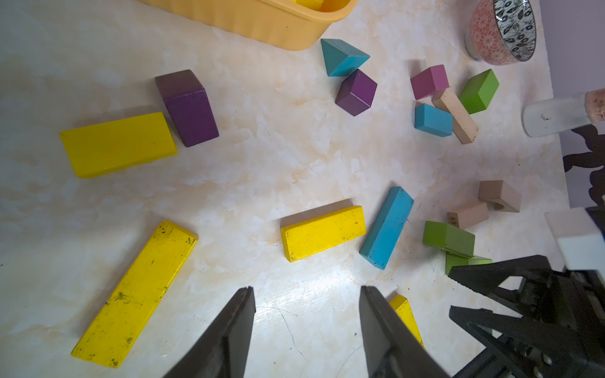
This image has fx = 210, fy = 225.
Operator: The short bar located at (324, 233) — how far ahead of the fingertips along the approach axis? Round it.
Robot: approx. 10 centimetres
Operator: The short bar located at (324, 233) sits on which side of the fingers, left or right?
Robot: right
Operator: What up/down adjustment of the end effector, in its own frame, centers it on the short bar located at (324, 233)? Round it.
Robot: down: 5 centimetres
